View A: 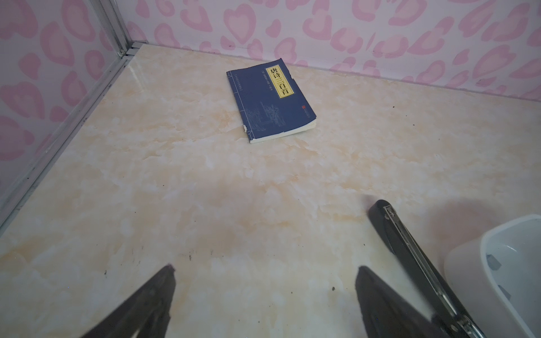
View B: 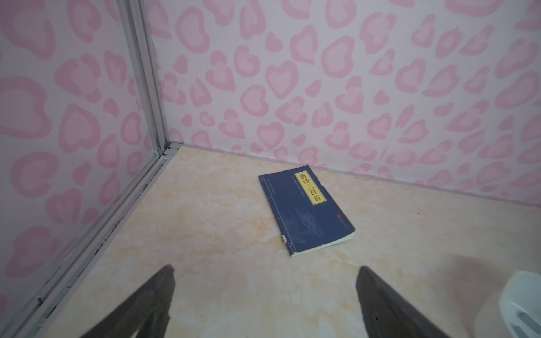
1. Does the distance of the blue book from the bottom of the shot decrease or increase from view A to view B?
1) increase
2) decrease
2
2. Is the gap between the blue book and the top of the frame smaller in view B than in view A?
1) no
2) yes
1
